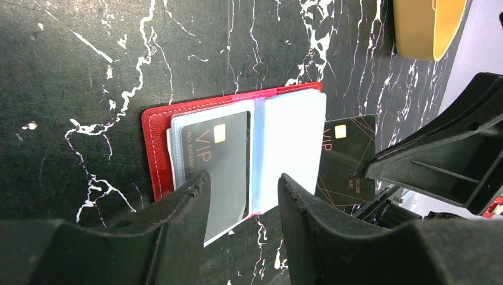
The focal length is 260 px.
[INFO] the dark VIP credit card seen at (x=344, y=188) range from camera: 225 mm
[INFO] the dark VIP credit card seen at (x=344, y=188) left-right relation to gripper: right
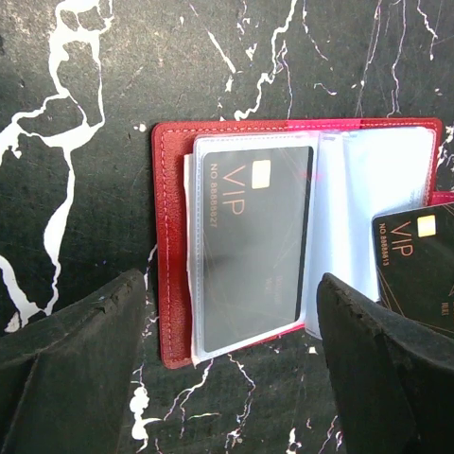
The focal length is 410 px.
[INFO] the card holder seen at (x=174, y=136) range from camera: 147 mm
[INFO] the card holder seen at (x=174, y=136) left-right relation to gripper: left
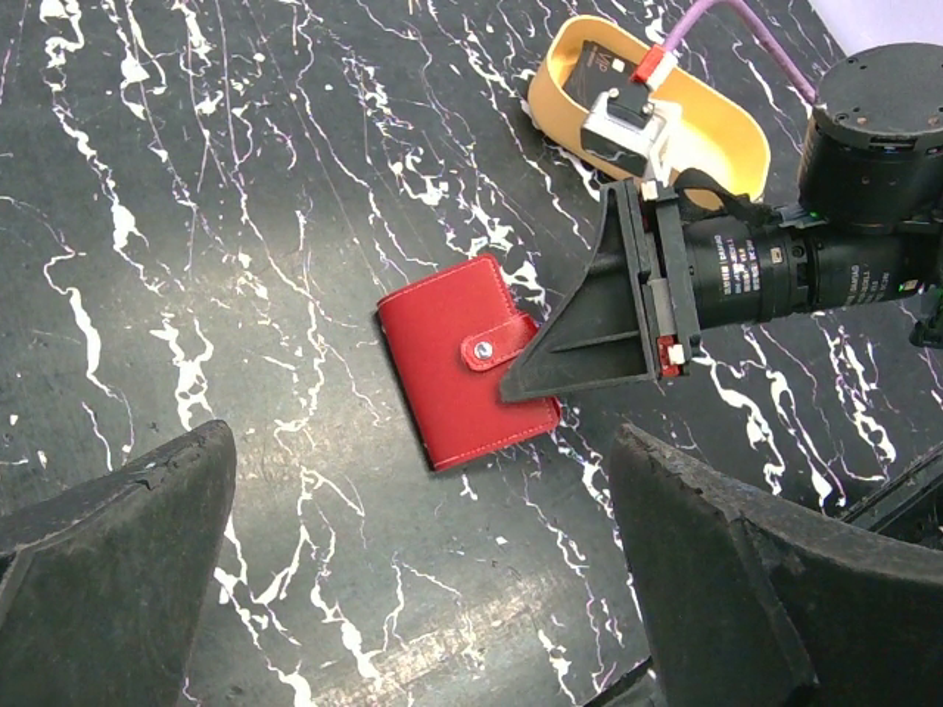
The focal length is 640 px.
[INFO] the red card holder seen at (x=457, y=330) range from camera: 355 mm
[INFO] the dark credit card seen at (x=591, y=74) left-right relation to gripper: right
